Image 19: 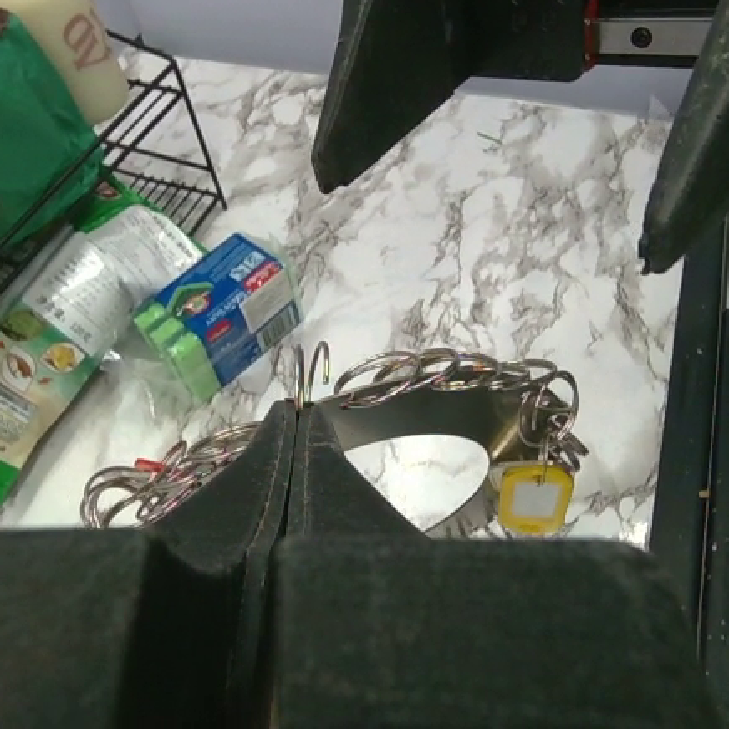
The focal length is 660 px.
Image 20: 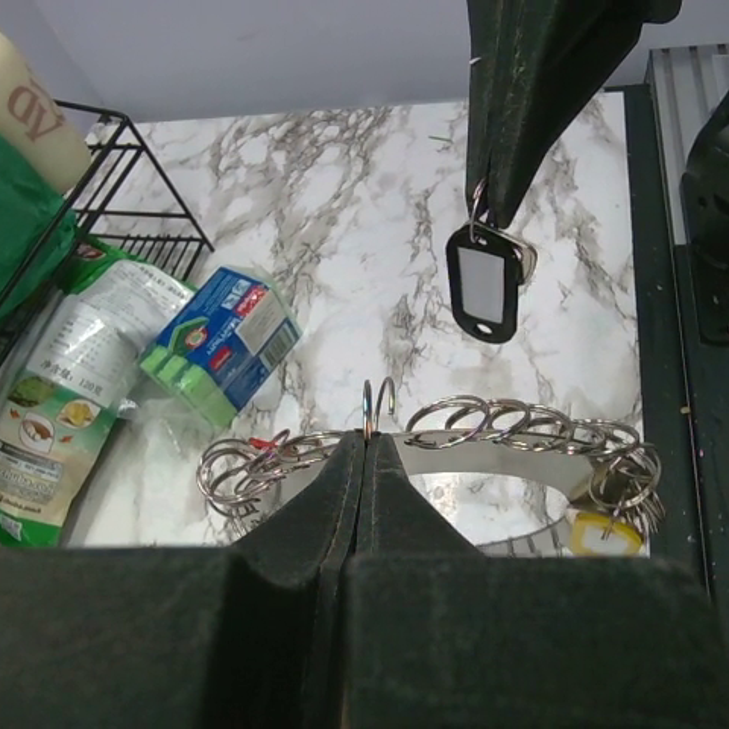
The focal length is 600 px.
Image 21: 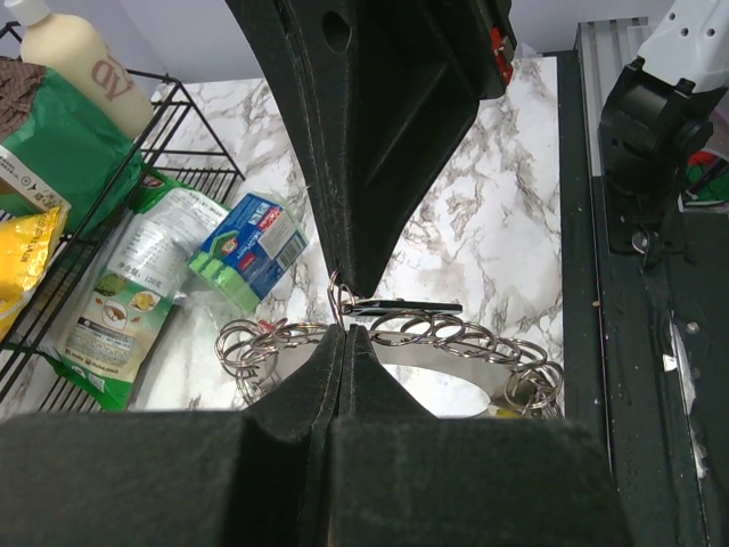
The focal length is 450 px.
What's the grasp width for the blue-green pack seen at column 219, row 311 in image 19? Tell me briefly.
Probably around 11.8 cm.
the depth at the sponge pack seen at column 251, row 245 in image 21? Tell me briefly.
Somewhere near 49.2 cm.
